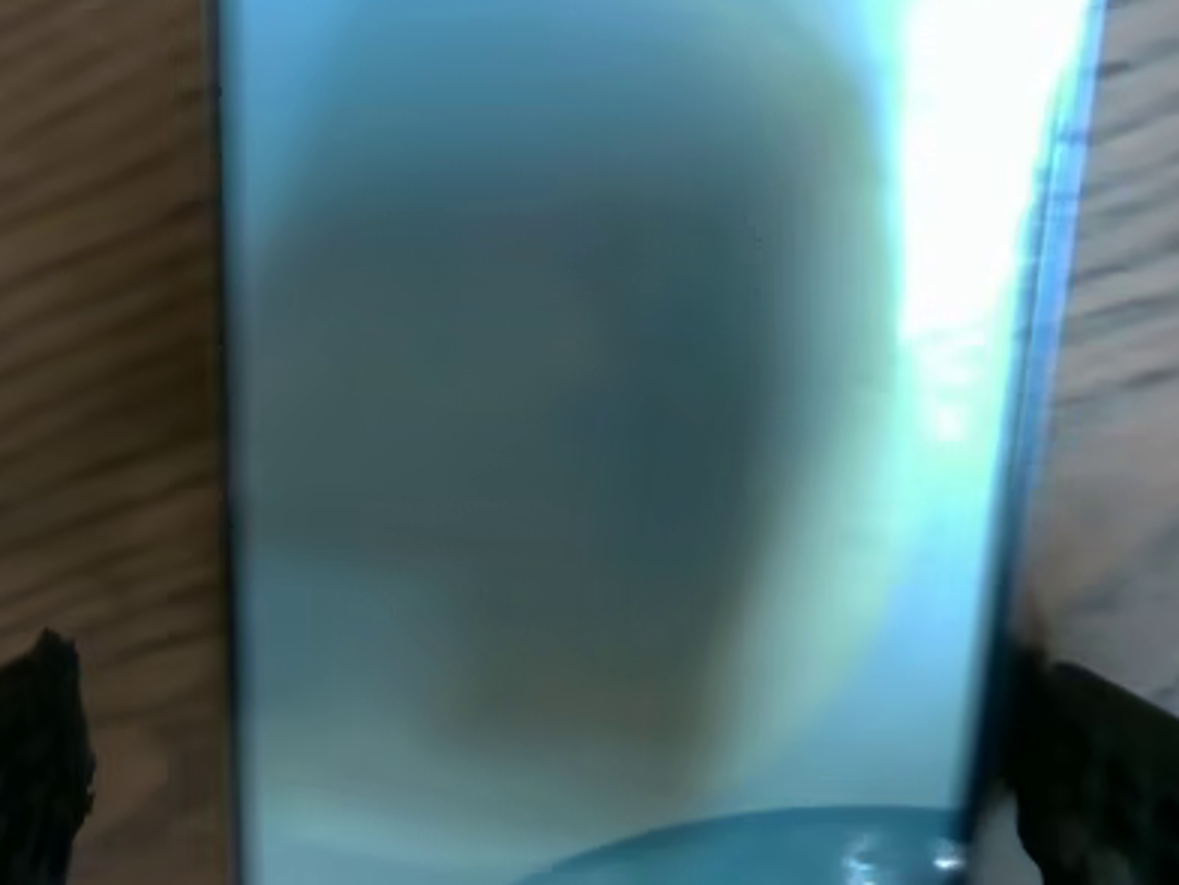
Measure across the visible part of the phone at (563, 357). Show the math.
Real span: about 7.6 cm
Opposite edges: (229, 357), (1048, 357)
Apparent span = 1048 - 229 = 819 px
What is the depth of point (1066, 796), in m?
0.086
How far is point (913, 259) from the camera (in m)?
0.082
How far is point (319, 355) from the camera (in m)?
0.089
